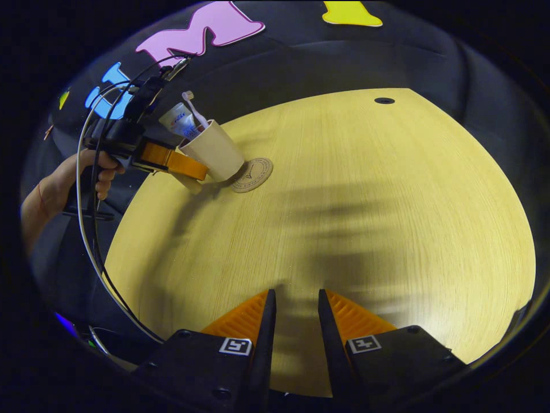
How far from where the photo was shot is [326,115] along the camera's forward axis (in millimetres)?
376

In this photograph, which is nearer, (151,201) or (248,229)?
(248,229)

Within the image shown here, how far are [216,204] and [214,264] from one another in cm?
13.0

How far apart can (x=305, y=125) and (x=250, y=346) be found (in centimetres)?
42.8

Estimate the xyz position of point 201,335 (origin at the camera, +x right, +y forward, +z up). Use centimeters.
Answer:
(-4.1, 6.7, -7.5)

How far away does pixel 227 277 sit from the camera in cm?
22.5

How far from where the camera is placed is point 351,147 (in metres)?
0.28

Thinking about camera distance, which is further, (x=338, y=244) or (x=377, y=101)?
(x=377, y=101)

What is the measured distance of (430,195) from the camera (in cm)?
17.0

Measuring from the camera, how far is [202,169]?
10.78 inches

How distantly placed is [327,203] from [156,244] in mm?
371

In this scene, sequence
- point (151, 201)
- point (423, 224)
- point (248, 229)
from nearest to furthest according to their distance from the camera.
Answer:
1. point (423, 224)
2. point (248, 229)
3. point (151, 201)

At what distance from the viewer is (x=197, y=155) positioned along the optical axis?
0.877ft

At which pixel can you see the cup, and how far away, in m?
[213, 149], 0.275 m

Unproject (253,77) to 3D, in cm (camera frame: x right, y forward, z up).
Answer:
(-7.2, 40.7, 42.5)

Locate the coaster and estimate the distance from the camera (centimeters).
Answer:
(253,173), 33.0 centimeters

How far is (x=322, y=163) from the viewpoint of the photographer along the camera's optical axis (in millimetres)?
281

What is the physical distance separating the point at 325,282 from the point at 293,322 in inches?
2.40

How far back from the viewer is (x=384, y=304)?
0.13 meters
